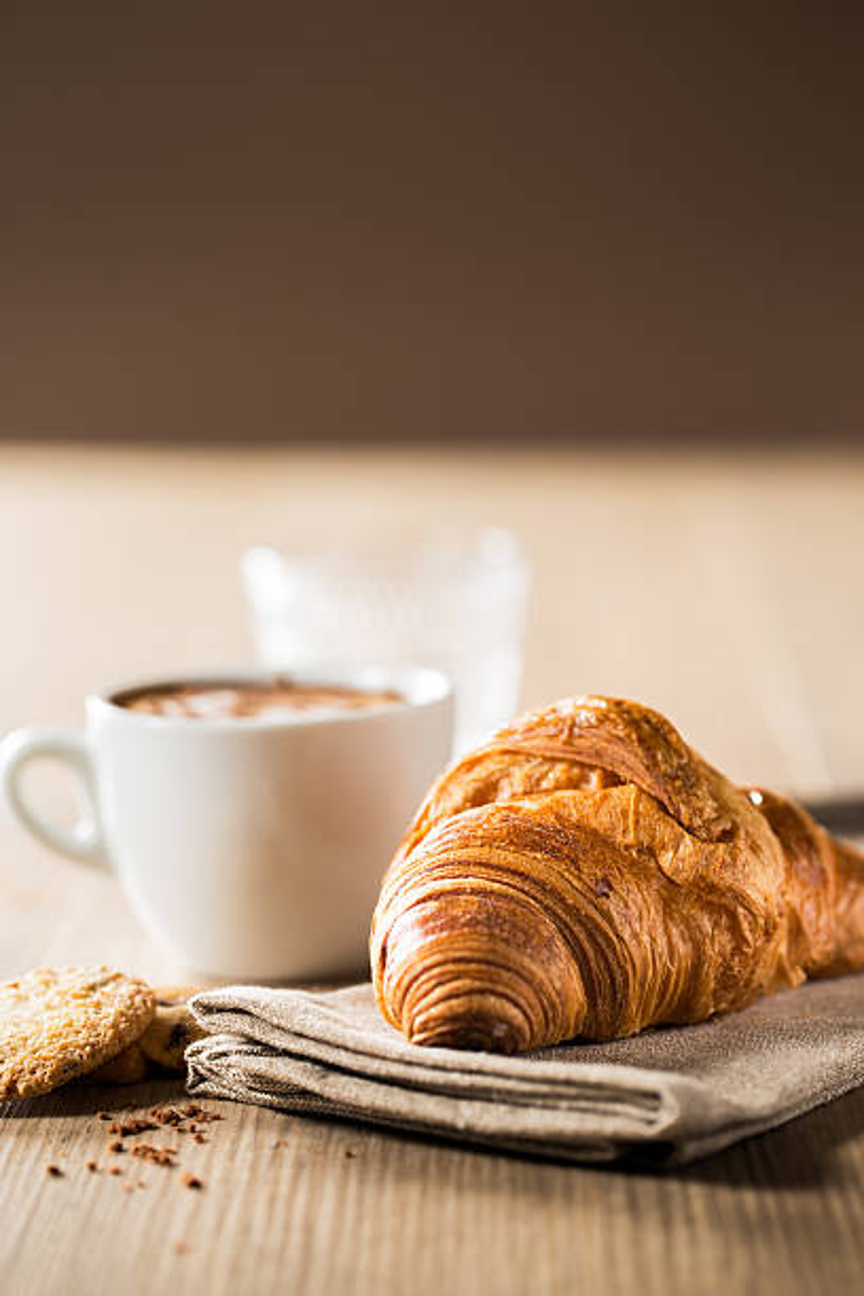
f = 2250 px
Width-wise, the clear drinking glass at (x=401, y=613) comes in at eight centimetres.
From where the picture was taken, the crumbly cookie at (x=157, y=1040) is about forty-six centimetres away.
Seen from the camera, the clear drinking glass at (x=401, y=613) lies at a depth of sixty-six centimetres.
